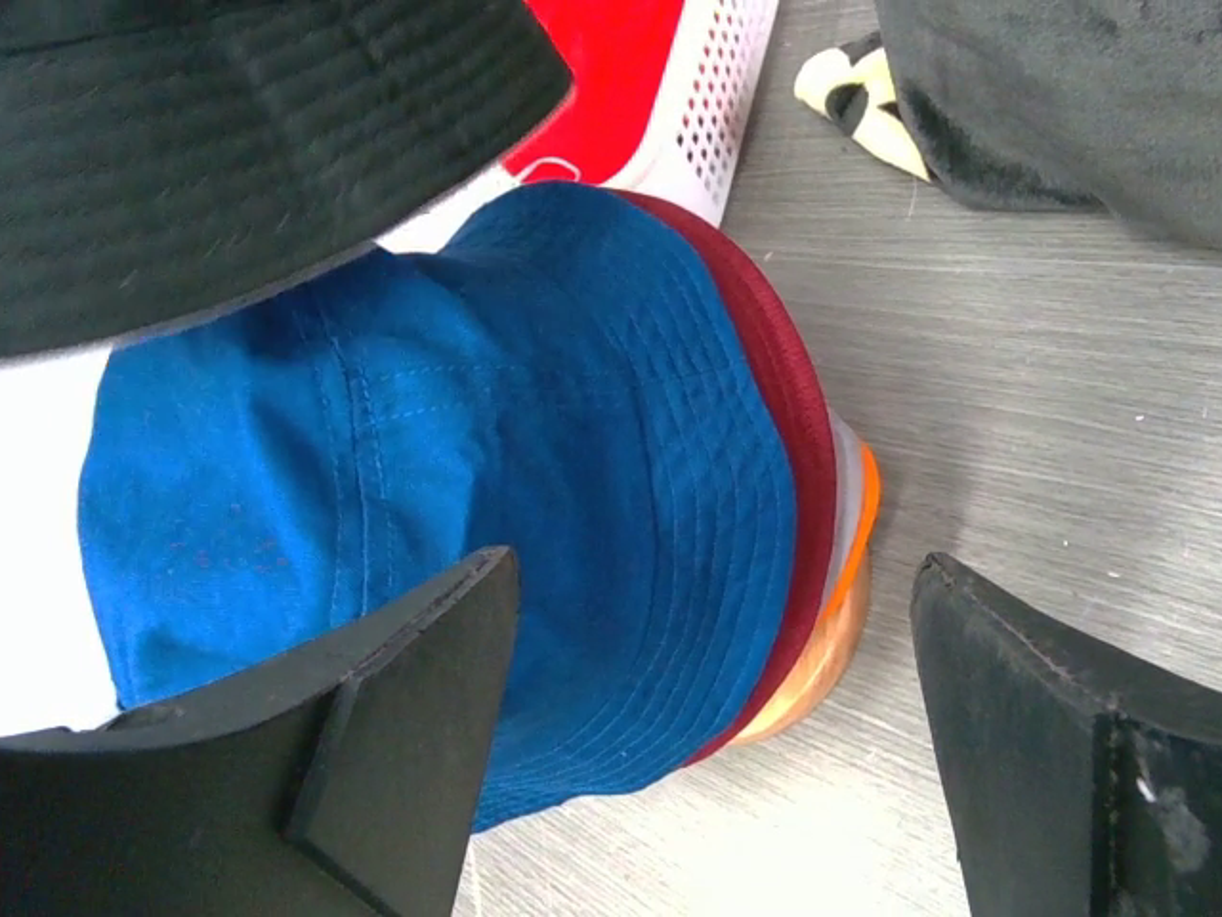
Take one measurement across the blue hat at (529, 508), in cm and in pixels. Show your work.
Physical span ≈ 19.2 cm
Endpoints: (113, 676), (766, 413)
Apparent span = √((766 - 113)² + (676 - 413)²) = 704 px
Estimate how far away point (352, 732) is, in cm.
8.4
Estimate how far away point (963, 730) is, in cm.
11.8
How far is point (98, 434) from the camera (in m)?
0.214
